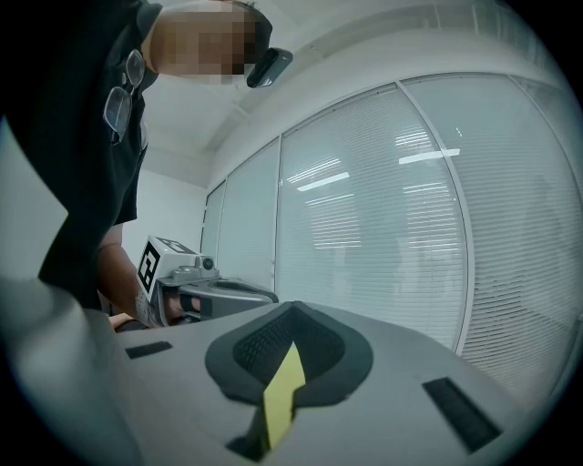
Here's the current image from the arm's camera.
Operator: distance from pixel (347,162) to pixel (386,197)?
(A) 0.506 metres
(B) 0.315 metres
(C) 0.196 metres
Robot: B
Operator: distance from pixel (348,234) to pixel (305,251)?
(A) 0.280 metres
(B) 0.427 metres
Robot: A
Operator: distance from pixel (211,195) to pixel (183,173)?
(A) 0.741 metres
(B) 0.454 metres
(C) 1.208 metres
(D) 1.969 metres
Robot: A
Operator: Please tell me the depth of pixel (305,251) as seen from the camera.
(A) 0.838 metres
(B) 0.391 metres
Robot: A
Operator: closer one? pixel (175,185) / pixel (348,234)
(A) pixel (348,234)
(B) pixel (175,185)
Robot: A
